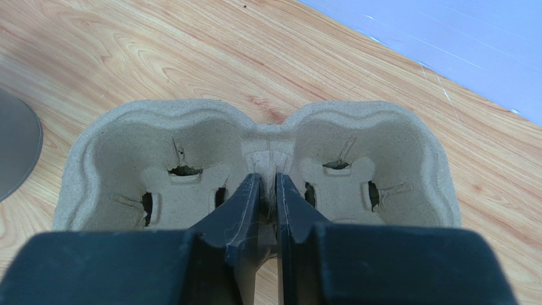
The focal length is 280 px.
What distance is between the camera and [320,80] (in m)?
0.27

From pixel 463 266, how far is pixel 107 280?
0.130ft

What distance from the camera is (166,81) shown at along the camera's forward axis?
10.08 inches

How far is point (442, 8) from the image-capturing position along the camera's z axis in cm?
23.7

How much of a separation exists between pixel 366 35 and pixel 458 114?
0.397ft

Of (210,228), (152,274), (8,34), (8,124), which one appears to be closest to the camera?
(152,274)

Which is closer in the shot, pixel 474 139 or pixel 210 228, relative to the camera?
pixel 210 228

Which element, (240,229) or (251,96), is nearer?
(240,229)

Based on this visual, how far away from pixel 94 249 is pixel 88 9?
32.8 cm

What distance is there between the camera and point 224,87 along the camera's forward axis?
0.26m

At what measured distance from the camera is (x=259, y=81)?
0.27m

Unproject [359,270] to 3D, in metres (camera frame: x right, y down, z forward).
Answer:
(0.010, 0.013, 0.032)

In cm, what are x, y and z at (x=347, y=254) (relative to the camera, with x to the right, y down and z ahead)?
(0.9, 1.2, 3.3)

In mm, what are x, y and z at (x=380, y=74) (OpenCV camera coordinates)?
(110, -79, 283)

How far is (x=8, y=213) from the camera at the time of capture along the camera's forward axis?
20.7 centimetres

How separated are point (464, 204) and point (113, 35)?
359 mm

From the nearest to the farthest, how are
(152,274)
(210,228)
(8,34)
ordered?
1. (152,274)
2. (210,228)
3. (8,34)

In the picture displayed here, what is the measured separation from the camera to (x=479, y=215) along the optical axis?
24.5 cm

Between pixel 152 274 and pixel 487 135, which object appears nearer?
pixel 152 274

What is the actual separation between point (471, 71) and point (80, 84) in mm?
365

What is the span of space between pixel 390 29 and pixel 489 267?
296 millimetres

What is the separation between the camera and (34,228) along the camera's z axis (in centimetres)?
20.5

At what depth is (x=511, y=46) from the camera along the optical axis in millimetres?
235
